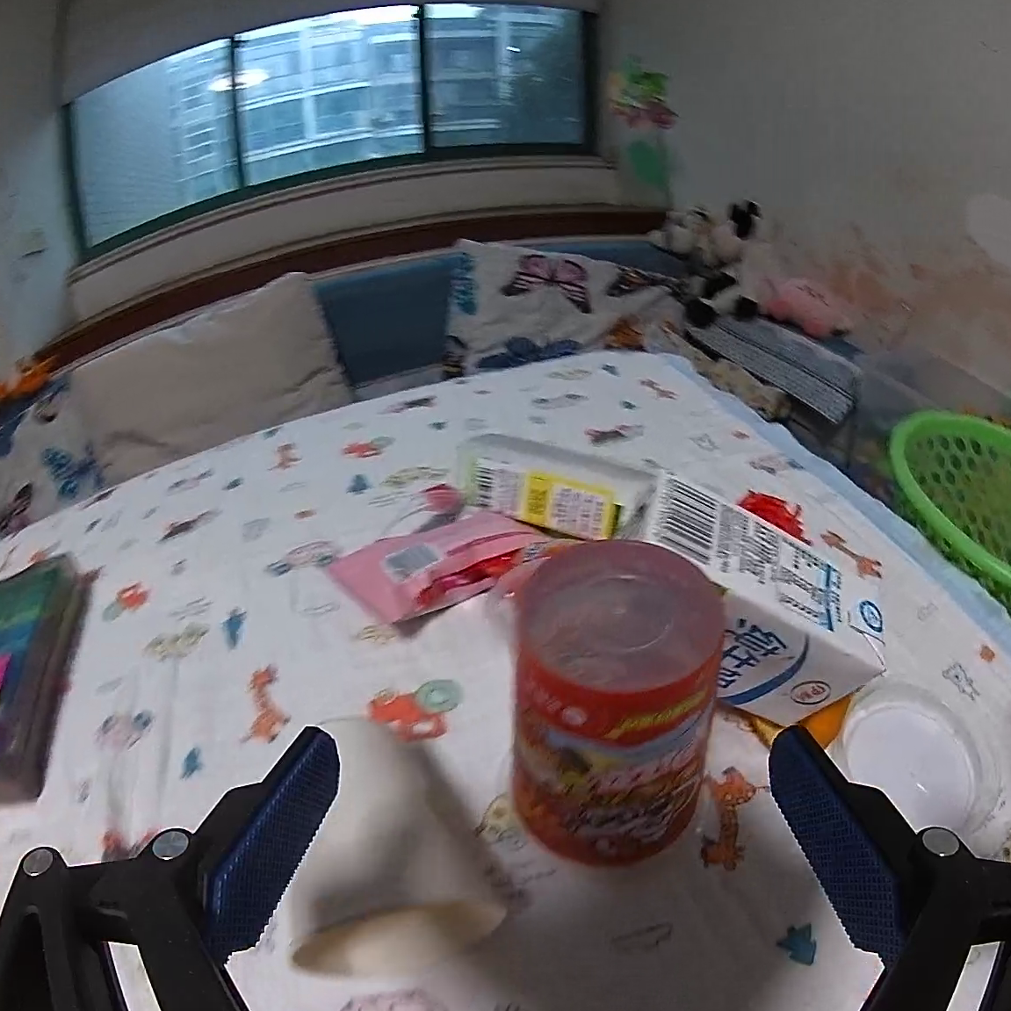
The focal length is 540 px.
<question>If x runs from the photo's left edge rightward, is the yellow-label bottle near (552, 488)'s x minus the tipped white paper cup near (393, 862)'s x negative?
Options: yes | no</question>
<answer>no</answer>
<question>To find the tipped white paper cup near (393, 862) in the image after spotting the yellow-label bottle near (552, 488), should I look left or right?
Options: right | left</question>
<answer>left</answer>
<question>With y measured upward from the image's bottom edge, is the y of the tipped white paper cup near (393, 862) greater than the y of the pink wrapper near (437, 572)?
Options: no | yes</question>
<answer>no</answer>
